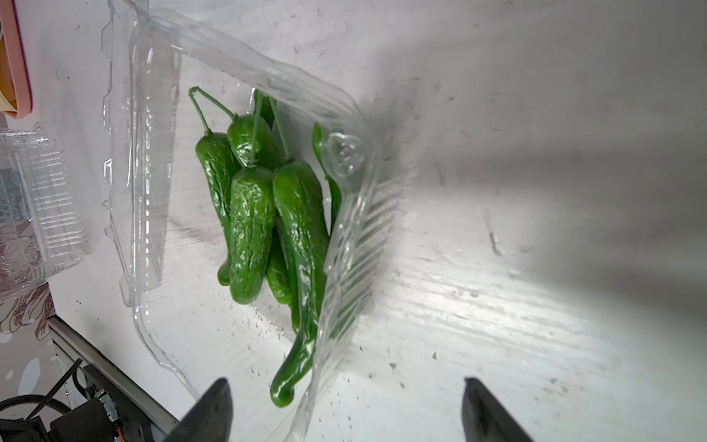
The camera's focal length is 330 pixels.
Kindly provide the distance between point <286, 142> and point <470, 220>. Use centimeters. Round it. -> about 10 cm
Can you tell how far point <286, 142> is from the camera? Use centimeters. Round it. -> about 17 cm
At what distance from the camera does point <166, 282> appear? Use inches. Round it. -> about 12 in
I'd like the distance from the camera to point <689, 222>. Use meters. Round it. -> about 0.10 m
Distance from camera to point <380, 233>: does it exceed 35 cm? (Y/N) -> N
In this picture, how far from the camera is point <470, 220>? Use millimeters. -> about 130 mm
